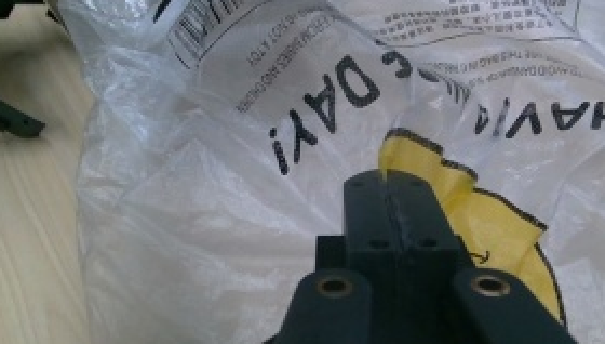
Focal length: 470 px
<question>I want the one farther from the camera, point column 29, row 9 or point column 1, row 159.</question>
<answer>point column 29, row 9</answer>
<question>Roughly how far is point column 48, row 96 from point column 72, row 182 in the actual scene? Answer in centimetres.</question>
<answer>9cm</answer>
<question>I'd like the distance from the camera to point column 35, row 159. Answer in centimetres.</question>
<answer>34cm</answer>
